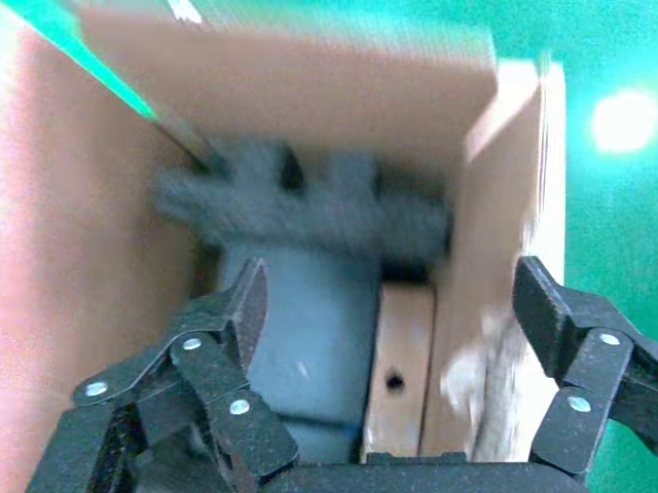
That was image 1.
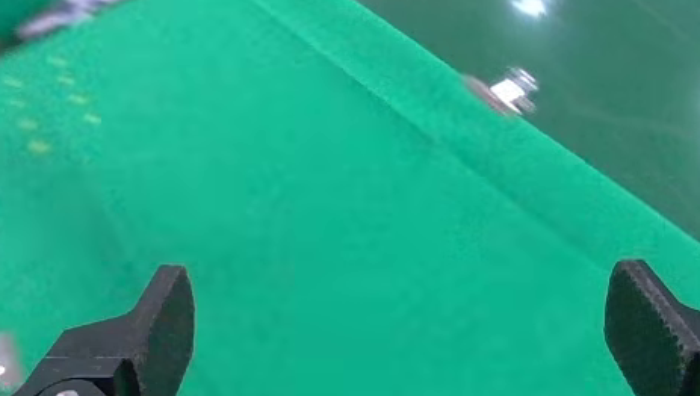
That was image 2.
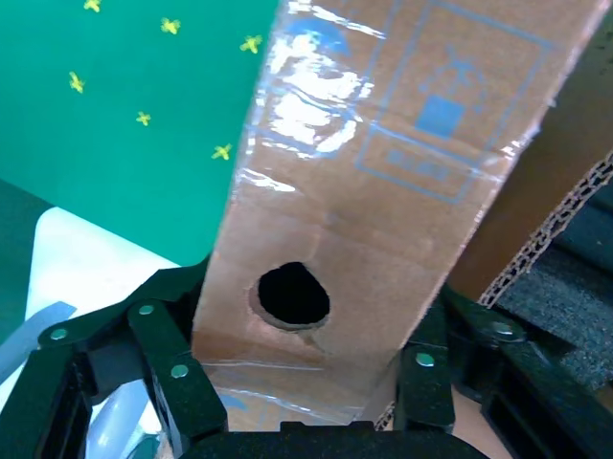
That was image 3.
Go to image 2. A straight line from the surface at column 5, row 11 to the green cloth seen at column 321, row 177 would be 916 millimeters long.
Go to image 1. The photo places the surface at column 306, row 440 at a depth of 413 millimeters.
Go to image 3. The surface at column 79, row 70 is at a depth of 314 millimeters.
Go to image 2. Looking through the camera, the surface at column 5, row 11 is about 1259 millimeters away.
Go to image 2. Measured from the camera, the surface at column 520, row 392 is 465 millimeters away.
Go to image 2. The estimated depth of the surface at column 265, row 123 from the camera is 745 millimeters.
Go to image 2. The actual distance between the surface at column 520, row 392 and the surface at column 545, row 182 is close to 201 millimeters.
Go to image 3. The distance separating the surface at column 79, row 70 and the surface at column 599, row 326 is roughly 432 millimeters.
